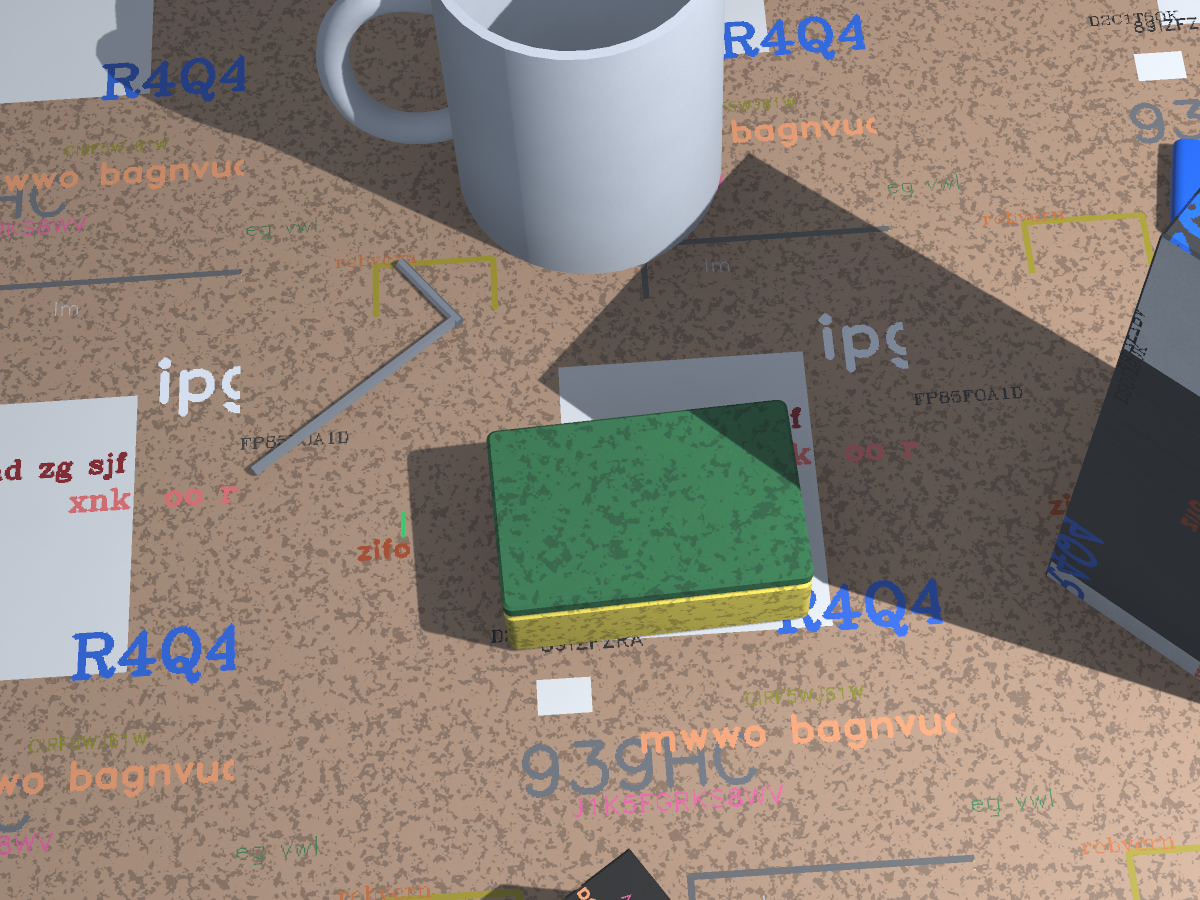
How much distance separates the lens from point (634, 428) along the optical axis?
65.8 cm

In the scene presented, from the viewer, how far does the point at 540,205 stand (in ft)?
2.256

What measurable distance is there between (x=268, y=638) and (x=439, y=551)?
0.056 meters

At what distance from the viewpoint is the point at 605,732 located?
0.650m

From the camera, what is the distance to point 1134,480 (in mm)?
591

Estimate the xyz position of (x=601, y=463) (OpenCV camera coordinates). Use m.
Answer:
(0.000, 0.004, 0.653)

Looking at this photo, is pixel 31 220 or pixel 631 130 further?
pixel 31 220

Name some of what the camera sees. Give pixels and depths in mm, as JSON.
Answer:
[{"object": "hex key", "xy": [378, 376], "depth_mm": 701}]

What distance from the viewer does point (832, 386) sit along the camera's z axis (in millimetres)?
698

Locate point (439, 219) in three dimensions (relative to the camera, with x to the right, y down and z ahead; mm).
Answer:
(-51, -73, 730)

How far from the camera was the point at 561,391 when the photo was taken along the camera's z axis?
2.297 feet

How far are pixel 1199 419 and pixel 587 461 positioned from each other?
7.13 inches

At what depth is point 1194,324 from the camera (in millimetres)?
520

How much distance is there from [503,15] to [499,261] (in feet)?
0.252

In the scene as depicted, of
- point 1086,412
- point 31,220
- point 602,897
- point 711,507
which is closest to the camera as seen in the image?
point 602,897

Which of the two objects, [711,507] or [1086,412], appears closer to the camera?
[711,507]

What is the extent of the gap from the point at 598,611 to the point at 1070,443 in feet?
0.509

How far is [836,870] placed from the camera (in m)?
0.629
